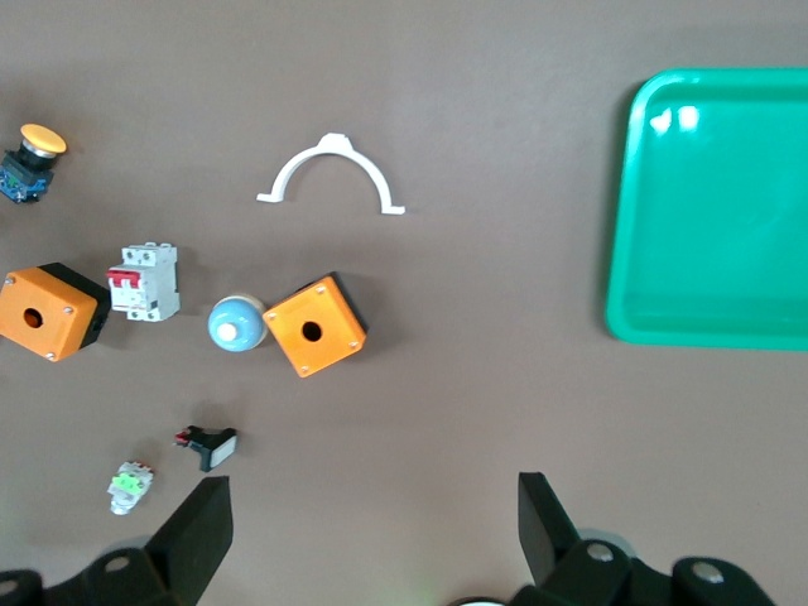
left/right shift for the white curved clip (metres; use signs: + is left)	+0.057
EE-frame delta to the breaker located at x=144, y=280 (metres; use signs: + is left and down and forward)	[+0.248, -0.046, +0.330]
the white curved clip depth along approach from the jaw tips (metres)	0.345
the white curved clip up/down from approach axis (gripper frame) (metres; count down as positive)	-0.181
